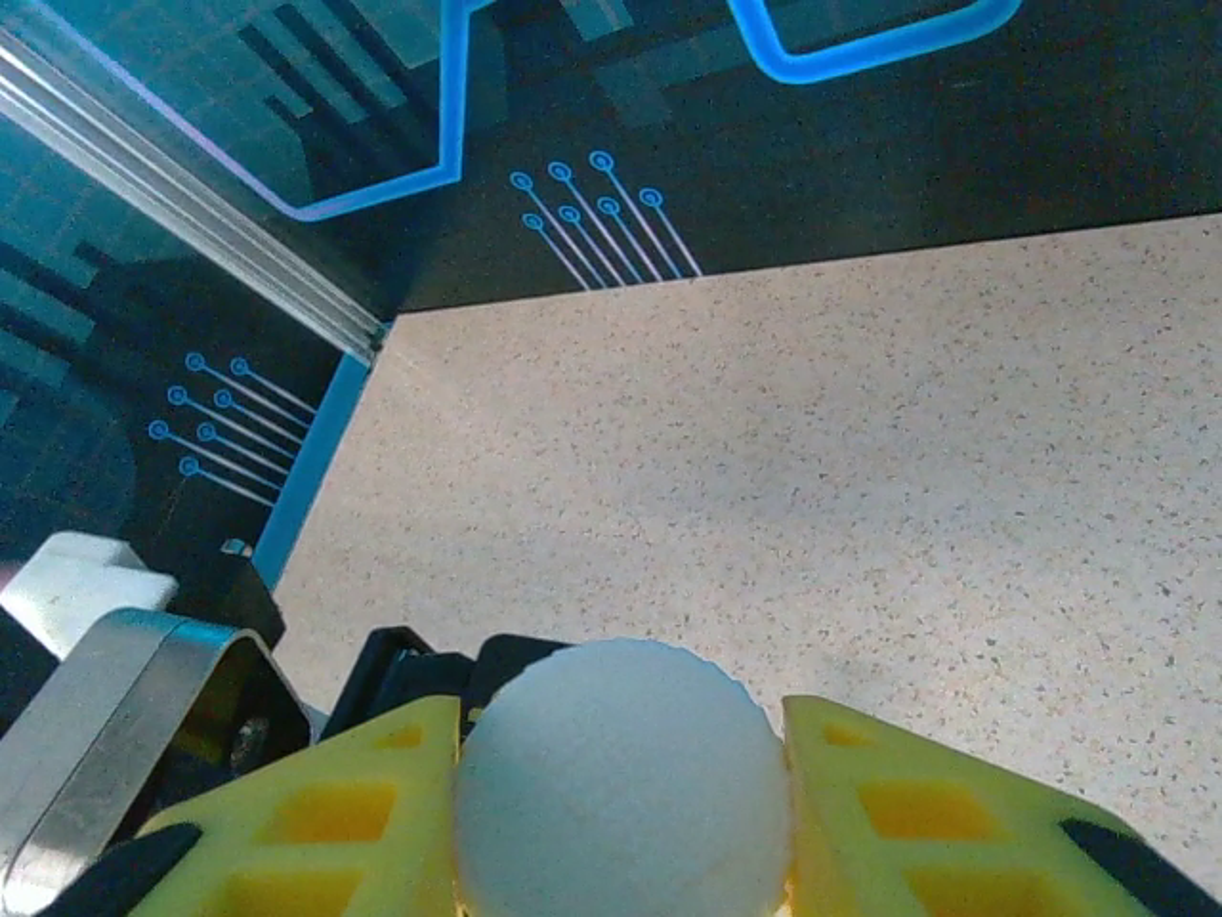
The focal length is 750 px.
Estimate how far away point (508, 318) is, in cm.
69.4
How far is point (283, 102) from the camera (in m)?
0.55
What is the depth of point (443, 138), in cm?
53.4
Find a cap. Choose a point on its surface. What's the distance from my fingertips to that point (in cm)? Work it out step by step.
Where the fingertips would meet: at (624, 744), depth ≈ 9.3 cm
Cap: at (621, 784), depth ≈ 7.8 cm
Forward = object depth − fingertip depth = 7.8 − 9.3 = -1.5 cm
Right of the fingertips ≈ -0.1 cm
Down from the fingertips ≈ -0.1 cm
Distance = √(forward² + right² + down²) = √((-1.5)² + (-0.1)² + (-0.1)²) = 1.5 cm
